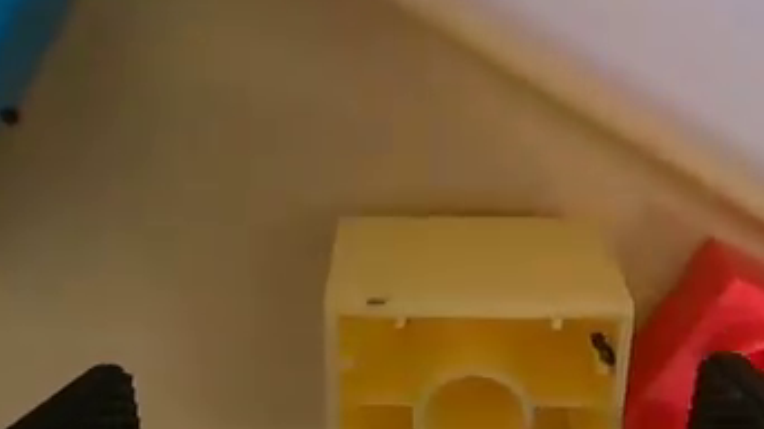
What forward advance puts the fingertips level with the upturned yellow plastic block @ x=481, y=267? Measure in centimeters. Answer in JSON.
Answer: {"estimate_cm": 1}
What is the two-direction offset between the gripper axis and the tan tray @ x=204, y=220? Measure in centimeters. Answer in JSON. Count right and down as positive.
Answer: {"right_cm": -3, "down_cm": -1}
In the gripper's own frame, where vertically is the upturned yellow plastic block @ x=481, y=267 compared with the gripper's line of pointing? Measure in centimeters. Answer in JSON. Count down as positive.
Answer: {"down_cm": -1}
